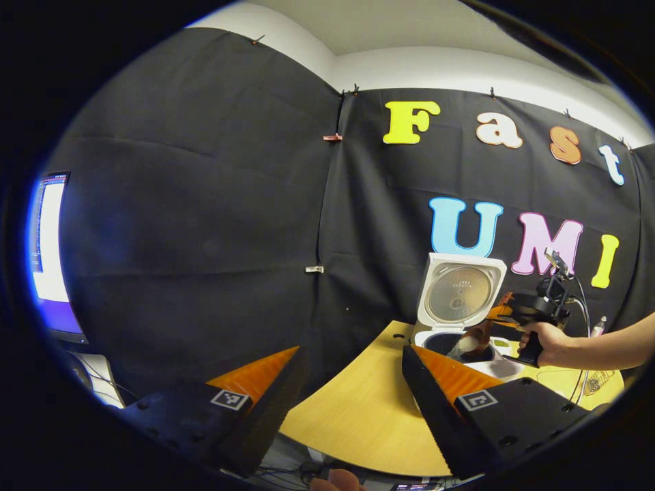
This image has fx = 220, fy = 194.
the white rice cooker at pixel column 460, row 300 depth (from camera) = 54.6 centimetres
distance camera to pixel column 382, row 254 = 102.5 centimetres
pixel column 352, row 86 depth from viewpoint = 104.5 centimetres
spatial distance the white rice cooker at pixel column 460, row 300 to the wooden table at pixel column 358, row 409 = 45.9 centimetres
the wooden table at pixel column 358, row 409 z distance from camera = 39.3 centimetres
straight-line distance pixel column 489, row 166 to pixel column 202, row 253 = 122.7 centimetres
